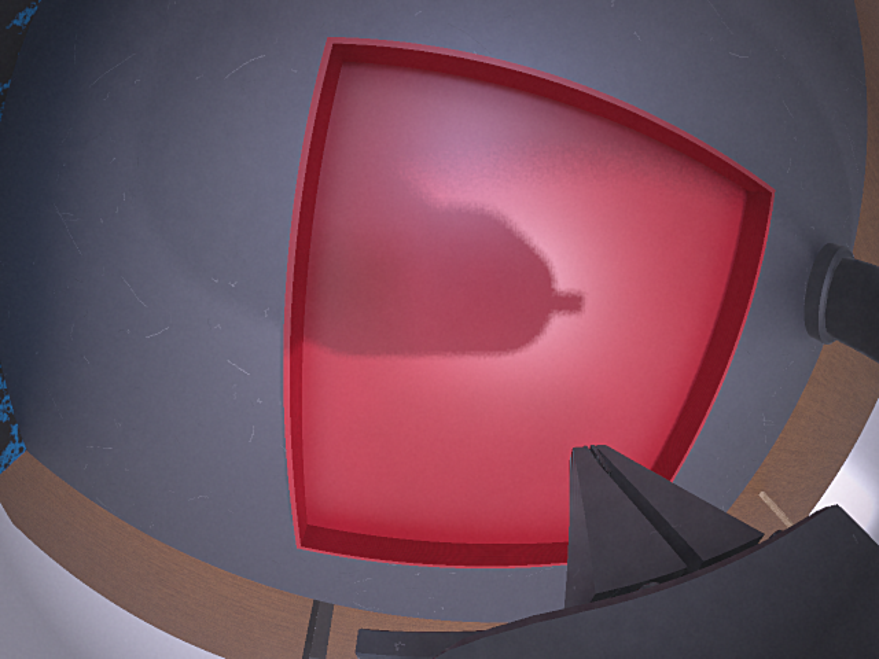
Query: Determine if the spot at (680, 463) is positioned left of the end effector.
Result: Nope
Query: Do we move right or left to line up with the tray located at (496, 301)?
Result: Left
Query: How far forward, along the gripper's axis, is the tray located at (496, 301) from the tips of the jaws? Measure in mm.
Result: About 80 mm
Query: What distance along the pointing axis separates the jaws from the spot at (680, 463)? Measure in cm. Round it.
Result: About 7 cm
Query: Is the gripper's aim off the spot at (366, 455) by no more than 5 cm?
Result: Nope
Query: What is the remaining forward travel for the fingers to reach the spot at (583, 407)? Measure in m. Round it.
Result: About 0.08 m
